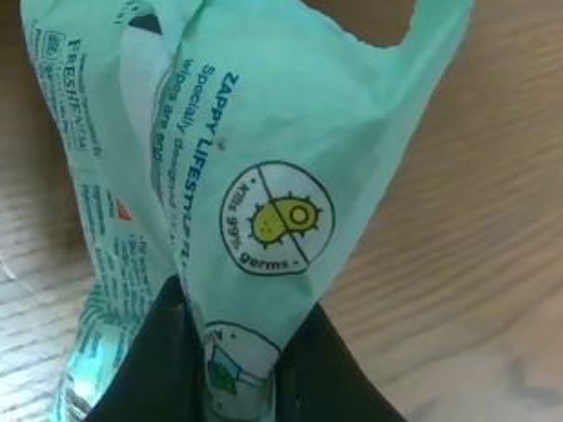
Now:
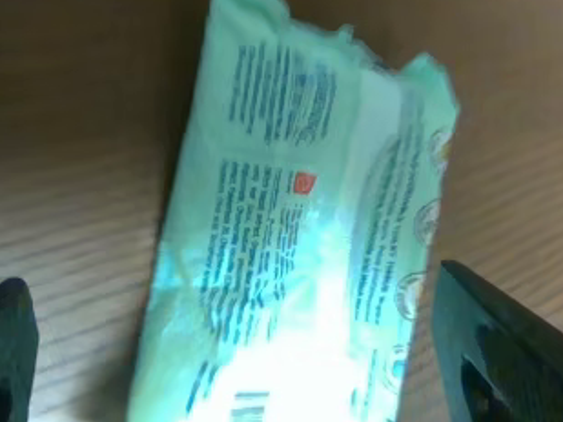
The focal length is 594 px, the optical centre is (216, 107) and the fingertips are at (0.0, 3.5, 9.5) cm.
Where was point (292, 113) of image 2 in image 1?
[79, 126]
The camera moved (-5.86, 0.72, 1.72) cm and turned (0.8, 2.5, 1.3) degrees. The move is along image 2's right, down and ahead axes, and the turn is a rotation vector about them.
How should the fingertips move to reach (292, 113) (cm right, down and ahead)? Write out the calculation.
In image 1: (79, 126)
Lens distortion: small
With the camera's turn undone = (79, 126) rotated by (-0.8, -2.5, -1.3) degrees = (52, 138)
Shift in x = 52 - 292 = -240 px
Pixels from centre = 52 - 216 = -164 px
Depth = (focal length * move right - pixels from centre * move ahead) / shift = (594 * (-5.86) - (-164) * 1.72) / (-240) = (-3480.84 - (-282.08)) / (-240) = -3198.76 / (-240) = 13.3 cm
Right of the camera = (x - centre x) * depth / focal length = (292 - 216) * 13.3 / 594 = 1.7 cm
Down from the camera = (y - centre y) * depth / focal length = (113 - 107) * 13.3 / 594 = 0.1 cm
Offset = (right, down, depth) - fingertips = (1.7, 0.1, 13.3) - (0.0, 3.5, 9.5) = (1.7, -3.4, 3.8) cm
Between the fingers? no
